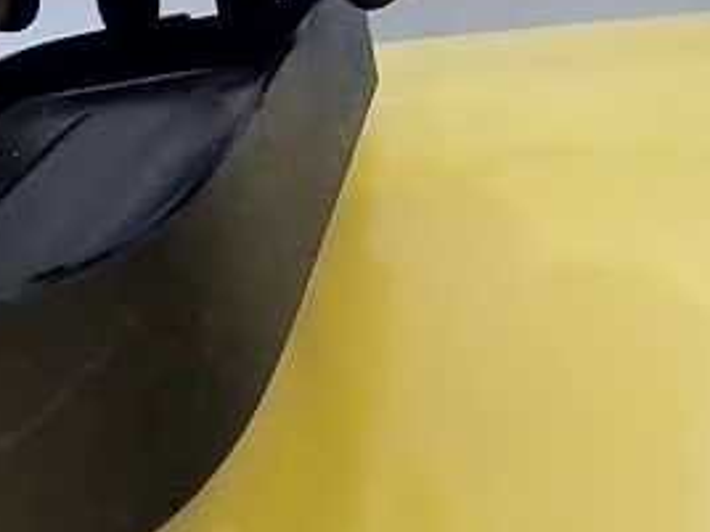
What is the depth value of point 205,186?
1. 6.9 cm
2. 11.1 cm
2.
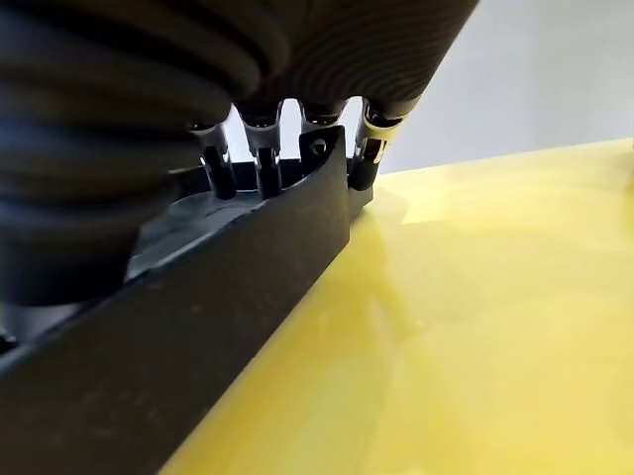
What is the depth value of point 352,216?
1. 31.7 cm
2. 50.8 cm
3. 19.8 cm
3.
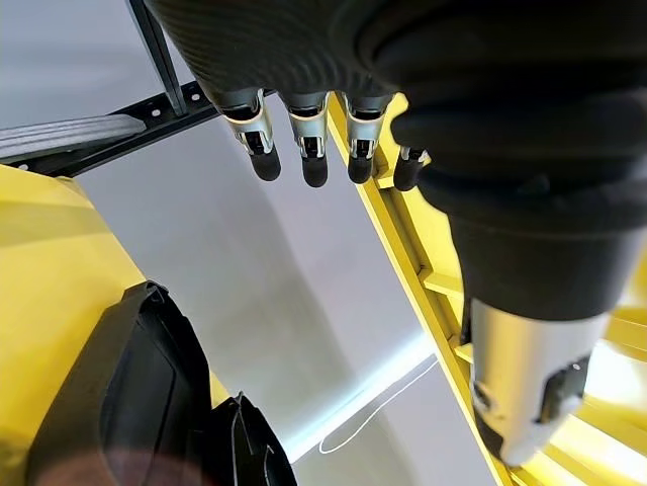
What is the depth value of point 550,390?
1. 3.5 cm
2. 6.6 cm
2.
